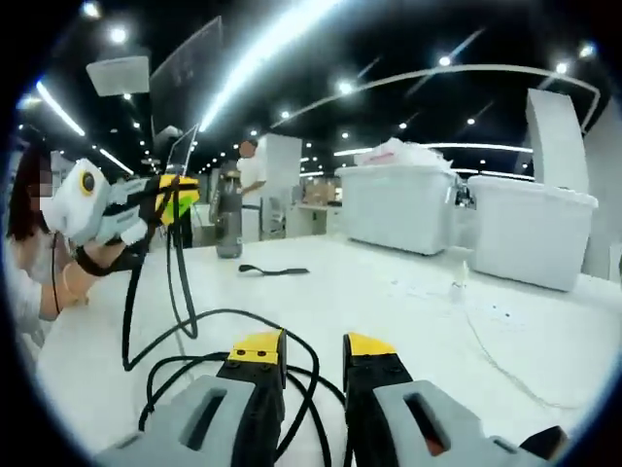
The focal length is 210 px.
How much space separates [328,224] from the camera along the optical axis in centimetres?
332.3

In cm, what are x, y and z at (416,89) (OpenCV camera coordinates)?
(159.6, -240.5, 252.3)

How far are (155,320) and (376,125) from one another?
16.477 feet

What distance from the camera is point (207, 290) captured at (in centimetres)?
30.3

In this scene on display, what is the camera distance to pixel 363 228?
737mm

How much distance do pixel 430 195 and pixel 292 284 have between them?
454mm

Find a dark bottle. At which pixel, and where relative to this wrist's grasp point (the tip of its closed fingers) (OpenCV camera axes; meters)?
(228, 216), offset (-0.235, -0.099, 0.338)

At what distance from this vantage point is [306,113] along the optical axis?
3959 millimetres

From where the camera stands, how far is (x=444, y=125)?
336.3 cm

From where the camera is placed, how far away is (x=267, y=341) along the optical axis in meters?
0.083

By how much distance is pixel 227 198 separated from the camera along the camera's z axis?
448mm

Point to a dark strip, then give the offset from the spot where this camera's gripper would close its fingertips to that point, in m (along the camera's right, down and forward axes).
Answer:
(272,269), offset (-0.115, 0.022, 0.304)

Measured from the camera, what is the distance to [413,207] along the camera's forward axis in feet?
1.889

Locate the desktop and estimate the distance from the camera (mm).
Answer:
(408, 321), 241 mm

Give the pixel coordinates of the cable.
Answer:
(185, 331)

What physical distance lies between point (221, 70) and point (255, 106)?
384.6 centimetres

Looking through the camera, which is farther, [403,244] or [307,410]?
[403,244]

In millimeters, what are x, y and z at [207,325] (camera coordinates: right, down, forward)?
(-140, 113, 208)

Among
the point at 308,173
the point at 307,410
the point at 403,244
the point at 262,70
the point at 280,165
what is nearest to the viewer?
the point at 307,410

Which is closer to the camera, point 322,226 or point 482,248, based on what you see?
point 482,248

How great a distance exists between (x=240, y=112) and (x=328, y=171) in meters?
2.772
